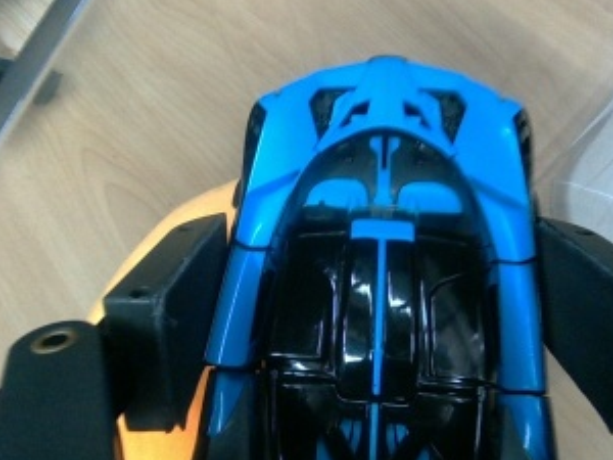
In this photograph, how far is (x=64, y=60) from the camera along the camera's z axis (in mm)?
281

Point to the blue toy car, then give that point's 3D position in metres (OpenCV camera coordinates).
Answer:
[381, 256], at (0.014, 0.005, 0.085)

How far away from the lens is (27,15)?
296 millimetres

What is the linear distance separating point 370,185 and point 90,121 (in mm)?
229

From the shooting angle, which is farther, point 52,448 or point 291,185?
point 291,185

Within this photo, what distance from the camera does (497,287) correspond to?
82mm

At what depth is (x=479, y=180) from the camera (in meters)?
0.088

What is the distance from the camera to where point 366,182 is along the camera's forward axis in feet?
0.300

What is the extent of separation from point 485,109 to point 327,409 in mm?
69

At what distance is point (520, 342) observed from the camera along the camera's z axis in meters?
0.078

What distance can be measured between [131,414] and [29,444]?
0.024 meters

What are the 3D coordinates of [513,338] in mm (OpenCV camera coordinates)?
(38, 20, 78)

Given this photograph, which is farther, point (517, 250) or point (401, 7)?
point (401, 7)

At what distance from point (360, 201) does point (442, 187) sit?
0.017 metres

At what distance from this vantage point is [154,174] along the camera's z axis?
0.249 m

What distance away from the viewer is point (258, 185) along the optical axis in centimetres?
9.2

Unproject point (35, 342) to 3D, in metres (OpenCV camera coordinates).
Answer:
(-0.038, 0.016, 0.064)

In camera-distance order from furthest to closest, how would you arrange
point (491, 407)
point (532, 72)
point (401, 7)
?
point (401, 7) > point (532, 72) > point (491, 407)
